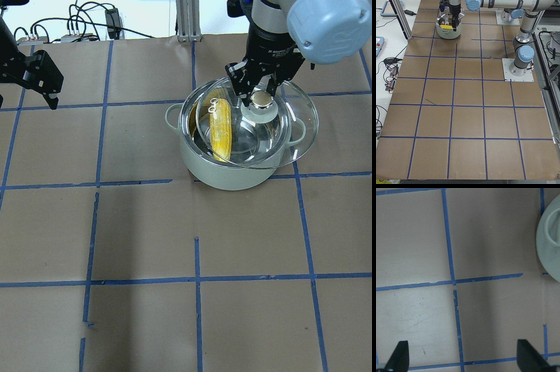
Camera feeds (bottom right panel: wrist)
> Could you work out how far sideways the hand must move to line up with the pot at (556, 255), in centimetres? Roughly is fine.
right by 24 cm
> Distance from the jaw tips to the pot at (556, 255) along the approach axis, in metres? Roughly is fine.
0.25 m
